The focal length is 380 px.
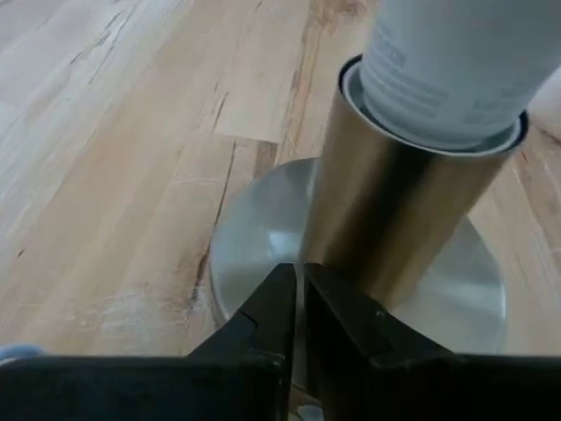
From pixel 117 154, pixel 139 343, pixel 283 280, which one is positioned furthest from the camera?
pixel 117 154

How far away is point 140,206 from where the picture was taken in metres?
0.154

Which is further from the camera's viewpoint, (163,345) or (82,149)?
(82,149)

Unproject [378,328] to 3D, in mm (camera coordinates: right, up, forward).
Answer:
(17, -21, 67)

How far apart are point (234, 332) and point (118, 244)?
0.096 metres

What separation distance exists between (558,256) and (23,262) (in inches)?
8.09

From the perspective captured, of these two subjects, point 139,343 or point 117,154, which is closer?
point 139,343

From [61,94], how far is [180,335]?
149mm

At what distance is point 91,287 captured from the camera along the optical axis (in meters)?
0.129

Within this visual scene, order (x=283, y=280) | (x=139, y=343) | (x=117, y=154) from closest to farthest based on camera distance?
(x=283, y=280) < (x=139, y=343) < (x=117, y=154)

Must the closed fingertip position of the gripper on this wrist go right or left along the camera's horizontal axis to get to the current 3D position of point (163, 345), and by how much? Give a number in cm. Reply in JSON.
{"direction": "left", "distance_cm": 4.4}

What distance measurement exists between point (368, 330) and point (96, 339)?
92 mm

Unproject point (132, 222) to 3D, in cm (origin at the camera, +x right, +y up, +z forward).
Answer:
(-5.9, -0.5, 14.9)

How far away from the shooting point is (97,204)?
15.3cm

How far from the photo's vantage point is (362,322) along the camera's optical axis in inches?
2.71

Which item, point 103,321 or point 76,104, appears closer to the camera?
point 103,321

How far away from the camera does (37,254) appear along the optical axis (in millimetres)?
134

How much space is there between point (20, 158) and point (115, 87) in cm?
6.1

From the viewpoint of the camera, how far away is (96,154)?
0.559 ft

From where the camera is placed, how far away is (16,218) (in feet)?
0.472

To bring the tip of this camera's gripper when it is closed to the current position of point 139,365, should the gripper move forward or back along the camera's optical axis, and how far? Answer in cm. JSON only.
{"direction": "back", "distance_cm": 7.5}

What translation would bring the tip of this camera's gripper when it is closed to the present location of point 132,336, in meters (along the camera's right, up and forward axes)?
(-0.054, -0.020, 0.009)

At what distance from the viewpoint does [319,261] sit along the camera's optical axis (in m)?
0.102

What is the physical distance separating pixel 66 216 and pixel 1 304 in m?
0.039

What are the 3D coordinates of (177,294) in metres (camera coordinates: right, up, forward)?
(-0.036, -0.029, 0.132)

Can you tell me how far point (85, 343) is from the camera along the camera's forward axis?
11.6cm

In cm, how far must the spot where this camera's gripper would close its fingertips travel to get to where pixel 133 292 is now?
6.2
